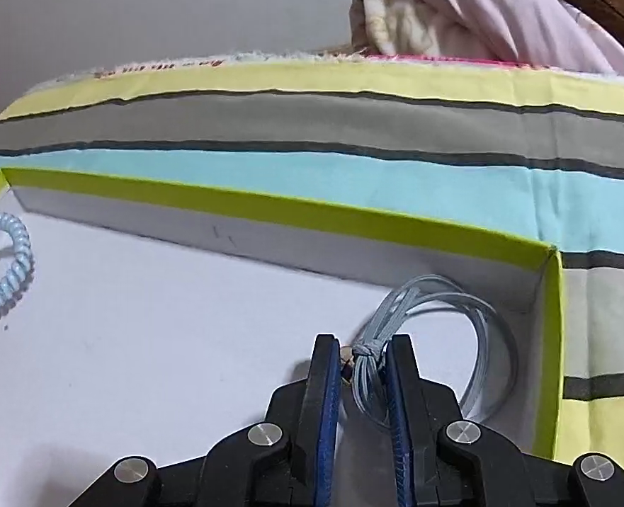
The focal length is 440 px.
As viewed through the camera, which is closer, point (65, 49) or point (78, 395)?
point (78, 395)

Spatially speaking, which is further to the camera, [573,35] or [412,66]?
[573,35]

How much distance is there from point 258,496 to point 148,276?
123mm

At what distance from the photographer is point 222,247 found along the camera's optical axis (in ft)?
0.545

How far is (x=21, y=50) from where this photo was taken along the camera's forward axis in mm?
952

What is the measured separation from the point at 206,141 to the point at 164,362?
0.127 m

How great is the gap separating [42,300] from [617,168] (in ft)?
0.887

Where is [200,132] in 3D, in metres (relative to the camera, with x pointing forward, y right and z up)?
(0.233, -0.063, 0.067)

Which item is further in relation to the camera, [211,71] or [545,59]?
[545,59]

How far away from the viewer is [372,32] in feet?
1.587

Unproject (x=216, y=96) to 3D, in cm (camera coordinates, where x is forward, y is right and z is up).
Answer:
(25.4, -6.1, 9.6)

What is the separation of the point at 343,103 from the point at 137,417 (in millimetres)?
181

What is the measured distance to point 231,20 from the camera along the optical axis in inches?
41.61

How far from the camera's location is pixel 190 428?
0.418ft

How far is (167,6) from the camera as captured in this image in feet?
3.229

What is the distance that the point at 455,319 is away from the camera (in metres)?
0.133

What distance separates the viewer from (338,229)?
0.139 m

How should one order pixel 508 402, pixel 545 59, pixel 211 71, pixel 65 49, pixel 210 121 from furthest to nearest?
pixel 65 49, pixel 545 59, pixel 211 71, pixel 210 121, pixel 508 402

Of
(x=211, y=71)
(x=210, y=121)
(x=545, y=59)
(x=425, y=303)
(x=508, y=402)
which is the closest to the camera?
(x=508, y=402)

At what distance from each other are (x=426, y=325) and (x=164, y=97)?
0.231 meters

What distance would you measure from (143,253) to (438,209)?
125 mm

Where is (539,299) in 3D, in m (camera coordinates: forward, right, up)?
(0.113, 0.065, -0.014)

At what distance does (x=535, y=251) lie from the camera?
4.37 inches
